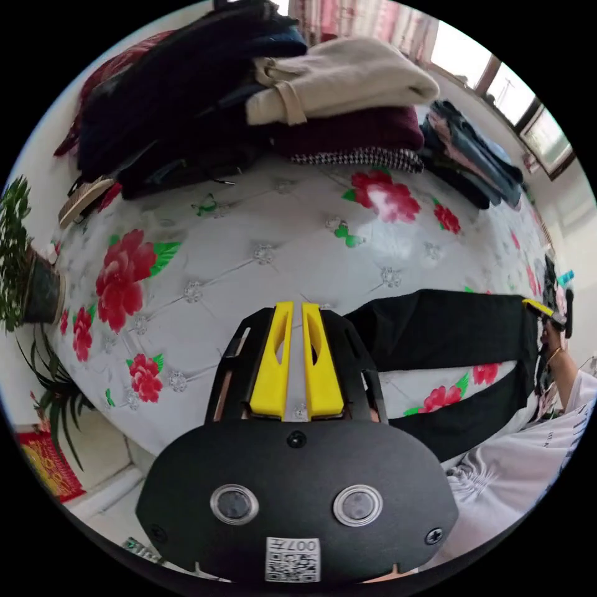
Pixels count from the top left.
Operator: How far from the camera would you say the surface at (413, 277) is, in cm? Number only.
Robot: 27.7
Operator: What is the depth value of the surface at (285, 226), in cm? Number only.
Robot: 28.4
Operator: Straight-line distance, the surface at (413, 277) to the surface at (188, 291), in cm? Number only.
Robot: 39.3
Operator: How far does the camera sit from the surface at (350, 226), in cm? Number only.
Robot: 28.9
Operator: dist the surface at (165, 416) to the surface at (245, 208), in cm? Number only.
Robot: 41.0
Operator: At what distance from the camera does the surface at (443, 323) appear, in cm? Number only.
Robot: 26.2
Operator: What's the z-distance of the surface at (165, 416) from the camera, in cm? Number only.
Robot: 21.6
